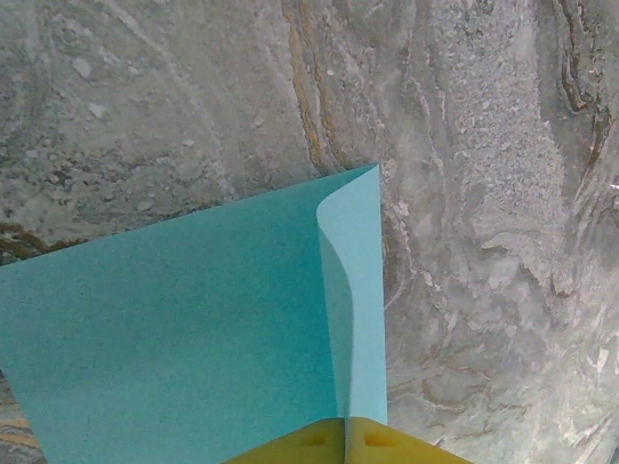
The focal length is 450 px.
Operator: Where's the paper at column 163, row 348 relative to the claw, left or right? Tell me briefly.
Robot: My answer: left.
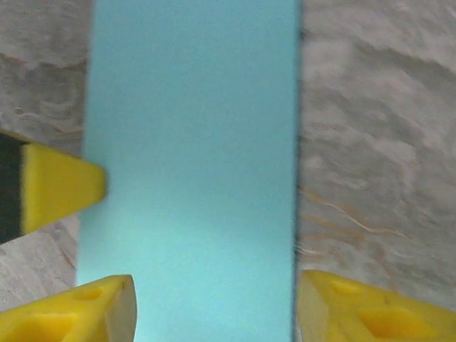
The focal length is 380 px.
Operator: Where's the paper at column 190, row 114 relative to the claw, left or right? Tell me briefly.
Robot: My answer: left.
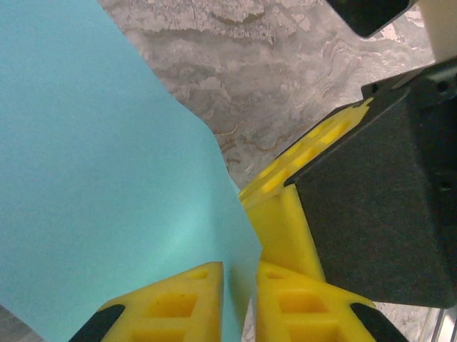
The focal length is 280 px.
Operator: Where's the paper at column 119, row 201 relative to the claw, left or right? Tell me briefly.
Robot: My answer: left.
